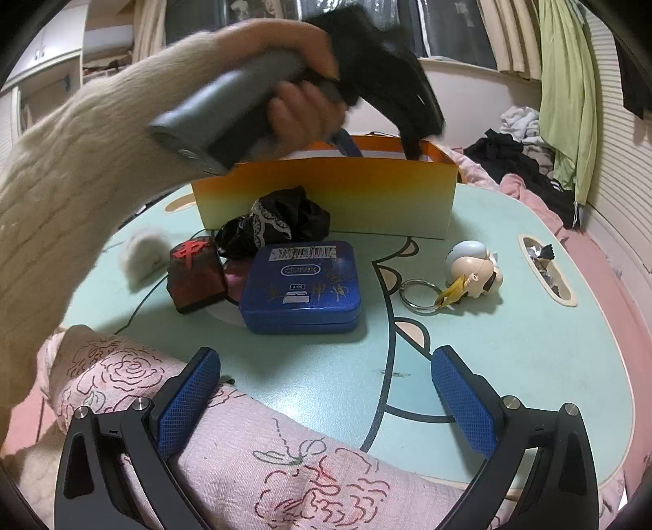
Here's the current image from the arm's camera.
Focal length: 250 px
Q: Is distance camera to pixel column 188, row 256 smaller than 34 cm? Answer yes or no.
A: Yes.
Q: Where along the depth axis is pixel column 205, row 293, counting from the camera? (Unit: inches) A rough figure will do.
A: 6 in.
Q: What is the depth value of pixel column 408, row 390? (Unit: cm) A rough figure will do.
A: 11 cm.
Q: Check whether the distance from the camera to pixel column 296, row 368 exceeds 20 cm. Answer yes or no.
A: No.
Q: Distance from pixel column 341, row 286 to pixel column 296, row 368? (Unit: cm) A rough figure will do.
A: 5 cm.
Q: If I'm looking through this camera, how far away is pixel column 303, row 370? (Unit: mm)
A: 119 mm.
